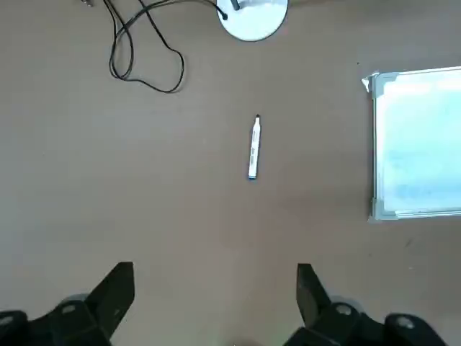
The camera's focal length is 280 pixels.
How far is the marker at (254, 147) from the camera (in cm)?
59.1
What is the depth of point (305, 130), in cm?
58.5
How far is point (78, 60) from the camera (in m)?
0.607
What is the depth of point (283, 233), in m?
0.621
